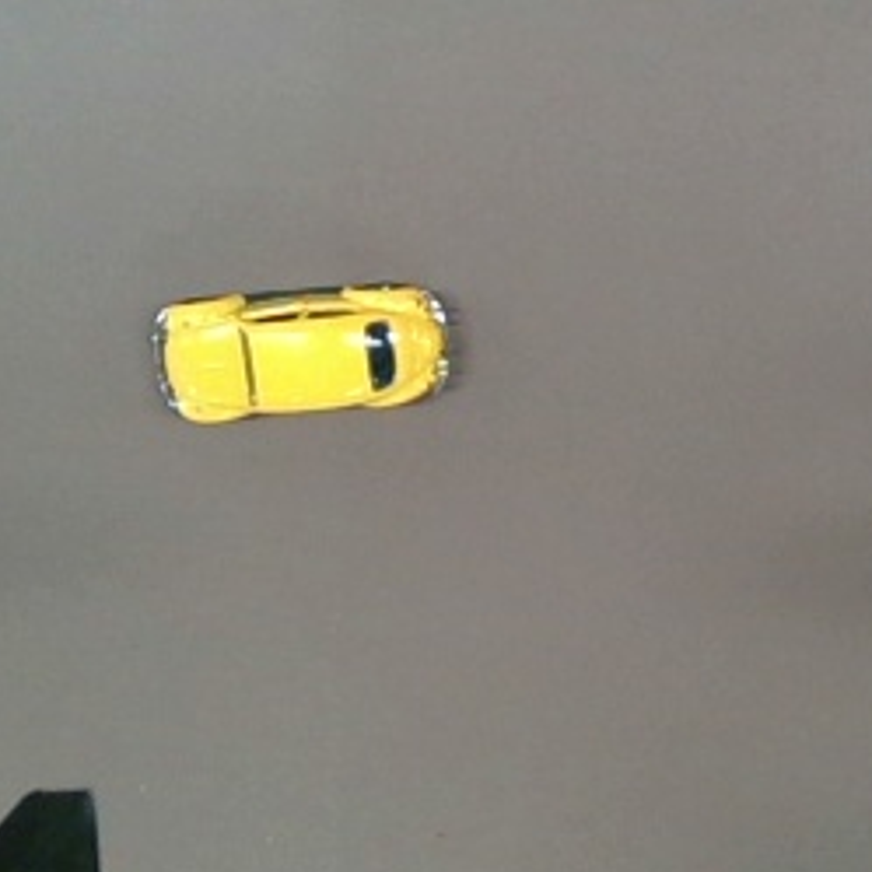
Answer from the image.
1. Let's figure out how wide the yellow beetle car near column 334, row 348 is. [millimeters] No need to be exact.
44 millimetres.
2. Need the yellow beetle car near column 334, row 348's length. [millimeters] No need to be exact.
109 millimetres.
